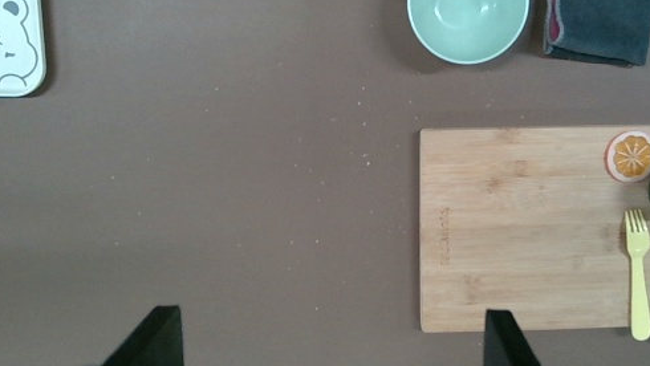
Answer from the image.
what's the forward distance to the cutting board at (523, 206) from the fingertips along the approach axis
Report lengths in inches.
About 16 inches
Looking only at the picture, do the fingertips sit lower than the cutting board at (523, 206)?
Yes
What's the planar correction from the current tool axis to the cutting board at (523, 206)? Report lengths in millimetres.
183 millimetres to the right, 67 millimetres down
